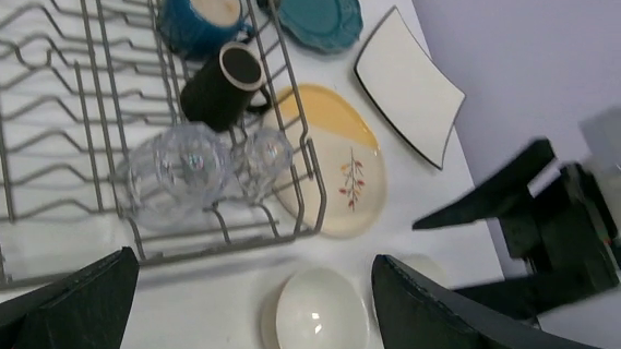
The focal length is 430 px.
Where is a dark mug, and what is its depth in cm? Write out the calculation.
Pixel: (214, 98)
Edge pixels: (202, 67), (245, 110)
Apparent span = sqrt((245 - 202)^2 + (110 - 67)^2) = 61 px
True span: about 5.9 cm
Distance = focal length * true span / apparent span = 430 * 5.9 / 61 = 41.6 cm
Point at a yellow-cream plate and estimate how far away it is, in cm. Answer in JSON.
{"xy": [350, 158], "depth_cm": 58.2}
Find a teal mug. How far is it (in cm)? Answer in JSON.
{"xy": [200, 17], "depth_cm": 41.9}
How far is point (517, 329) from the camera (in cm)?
8.4
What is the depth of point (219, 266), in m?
0.436
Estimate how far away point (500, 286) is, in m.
0.308
